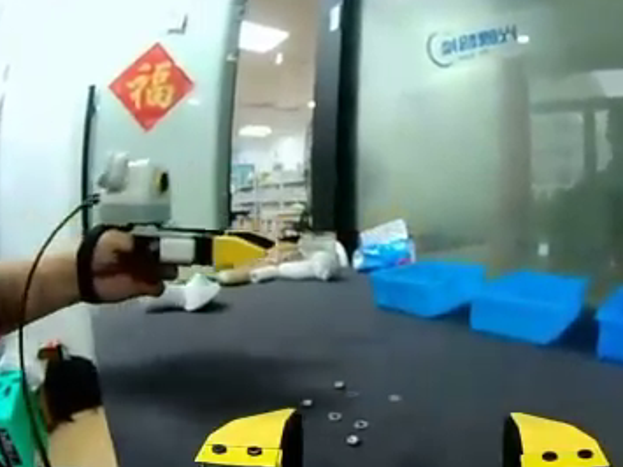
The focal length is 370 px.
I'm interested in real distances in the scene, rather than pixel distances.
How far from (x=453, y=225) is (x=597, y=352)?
0.497 meters

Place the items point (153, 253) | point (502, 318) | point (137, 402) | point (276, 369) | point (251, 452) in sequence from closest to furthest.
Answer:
point (251, 452) < point (137, 402) < point (153, 253) < point (276, 369) < point (502, 318)

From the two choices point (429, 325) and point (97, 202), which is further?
point (429, 325)

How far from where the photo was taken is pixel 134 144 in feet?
5.258

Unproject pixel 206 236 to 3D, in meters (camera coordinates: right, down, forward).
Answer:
(-0.097, 0.002, 0.330)

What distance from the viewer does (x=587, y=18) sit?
464 mm

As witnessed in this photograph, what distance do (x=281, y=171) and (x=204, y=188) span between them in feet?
1.627

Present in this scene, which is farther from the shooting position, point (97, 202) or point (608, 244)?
point (608, 244)

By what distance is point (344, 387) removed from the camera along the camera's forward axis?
311 millimetres

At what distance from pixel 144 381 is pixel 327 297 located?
1.201 ft

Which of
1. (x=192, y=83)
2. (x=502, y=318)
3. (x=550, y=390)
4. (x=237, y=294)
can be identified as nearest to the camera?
(x=550, y=390)

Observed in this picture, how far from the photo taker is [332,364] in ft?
1.193

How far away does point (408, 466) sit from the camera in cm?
19.5

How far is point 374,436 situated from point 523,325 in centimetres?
24.3

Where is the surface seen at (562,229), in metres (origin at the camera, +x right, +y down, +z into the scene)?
(0.451, -0.010, 0.564)

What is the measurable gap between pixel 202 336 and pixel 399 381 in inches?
10.31

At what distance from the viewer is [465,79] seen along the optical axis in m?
0.712

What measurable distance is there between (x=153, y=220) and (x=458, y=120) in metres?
0.655

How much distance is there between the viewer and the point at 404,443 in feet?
0.719

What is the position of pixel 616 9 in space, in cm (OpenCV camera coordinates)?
(51.5, -42.7, 40.9)

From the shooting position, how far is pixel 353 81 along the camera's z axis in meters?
1.016

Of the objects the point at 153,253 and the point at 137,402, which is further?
the point at 153,253

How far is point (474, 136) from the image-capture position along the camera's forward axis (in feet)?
2.326
